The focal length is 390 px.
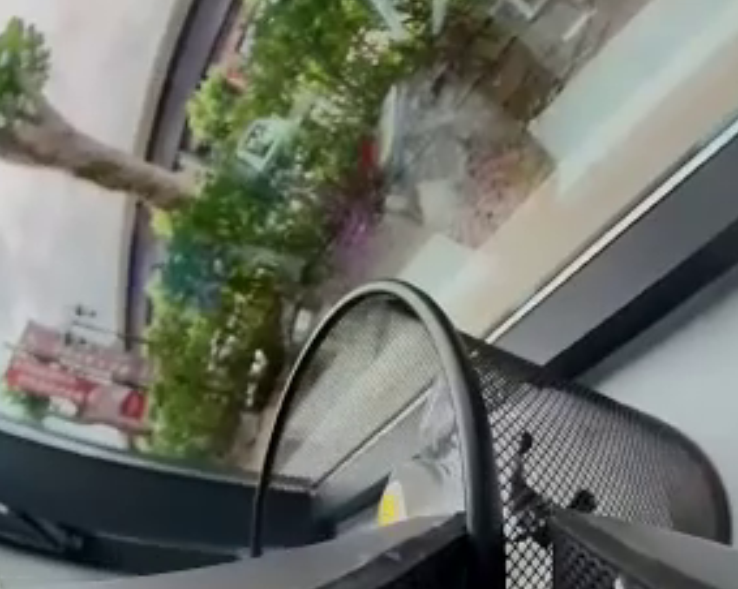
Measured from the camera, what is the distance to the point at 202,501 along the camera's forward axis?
26.93 inches

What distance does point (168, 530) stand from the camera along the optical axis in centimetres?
63.4

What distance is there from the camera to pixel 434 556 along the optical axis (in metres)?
0.080

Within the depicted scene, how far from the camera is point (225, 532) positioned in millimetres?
671

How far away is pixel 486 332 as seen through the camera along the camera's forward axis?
17.73 inches
